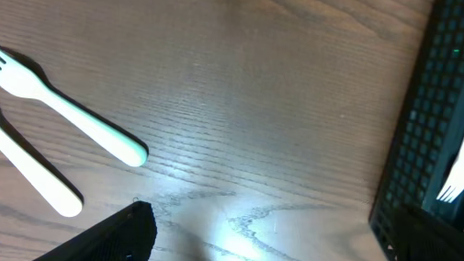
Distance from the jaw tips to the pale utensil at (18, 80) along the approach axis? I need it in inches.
6.5in
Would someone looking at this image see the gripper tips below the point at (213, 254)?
no
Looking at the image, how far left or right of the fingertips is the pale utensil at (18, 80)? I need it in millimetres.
212mm to the left
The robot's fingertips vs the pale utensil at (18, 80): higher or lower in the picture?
lower
